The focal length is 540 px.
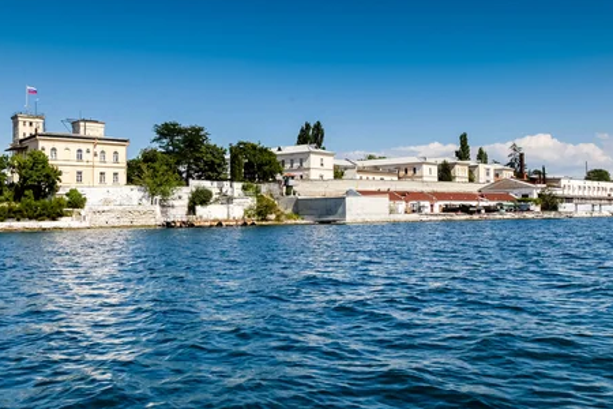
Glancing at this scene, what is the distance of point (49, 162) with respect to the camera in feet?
203

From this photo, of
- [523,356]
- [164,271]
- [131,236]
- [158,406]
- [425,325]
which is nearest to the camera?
[158,406]

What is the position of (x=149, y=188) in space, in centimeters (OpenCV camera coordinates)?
(-1904, -186, 6459)

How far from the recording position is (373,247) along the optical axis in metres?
33.6

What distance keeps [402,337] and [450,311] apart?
9.53 feet

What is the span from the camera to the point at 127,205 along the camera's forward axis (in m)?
63.1

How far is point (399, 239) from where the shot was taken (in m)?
41.5

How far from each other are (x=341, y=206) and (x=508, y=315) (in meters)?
61.8

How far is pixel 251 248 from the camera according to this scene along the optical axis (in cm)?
3331

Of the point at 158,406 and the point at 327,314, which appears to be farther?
the point at 327,314

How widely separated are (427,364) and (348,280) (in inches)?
409

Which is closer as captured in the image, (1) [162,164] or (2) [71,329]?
(2) [71,329]

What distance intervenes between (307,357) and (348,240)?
31.6 metres

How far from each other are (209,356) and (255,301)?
17.7ft

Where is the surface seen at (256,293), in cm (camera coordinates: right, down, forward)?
(-149, 268, 1595)

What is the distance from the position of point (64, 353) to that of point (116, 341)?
104 centimetres

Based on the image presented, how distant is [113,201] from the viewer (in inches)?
2468

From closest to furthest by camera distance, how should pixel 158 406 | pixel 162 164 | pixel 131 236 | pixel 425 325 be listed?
pixel 158 406, pixel 425 325, pixel 131 236, pixel 162 164

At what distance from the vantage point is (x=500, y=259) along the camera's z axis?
82.3ft

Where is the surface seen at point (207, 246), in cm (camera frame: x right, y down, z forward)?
(-666, 282, 3595)

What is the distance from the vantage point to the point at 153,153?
250 ft

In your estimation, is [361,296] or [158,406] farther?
[361,296]

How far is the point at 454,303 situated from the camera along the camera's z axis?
545 inches
